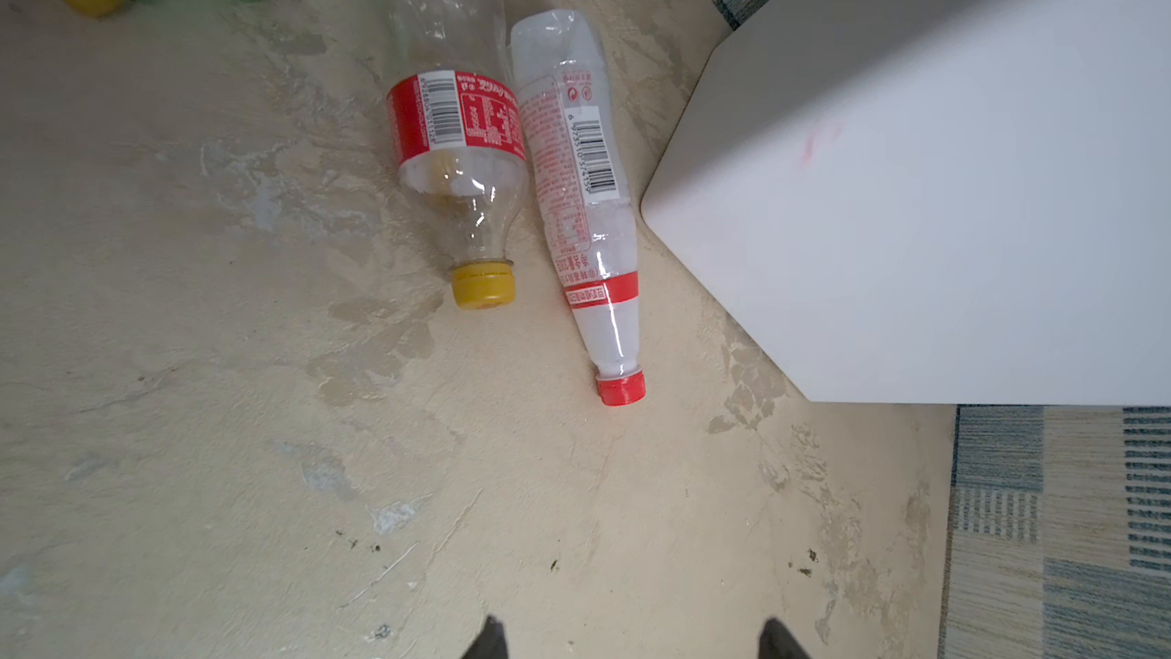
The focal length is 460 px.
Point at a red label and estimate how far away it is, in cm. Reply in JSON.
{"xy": [450, 110], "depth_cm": 20.2}
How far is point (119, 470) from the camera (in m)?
0.172
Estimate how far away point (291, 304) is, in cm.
20.9
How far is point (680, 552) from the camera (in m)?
0.342
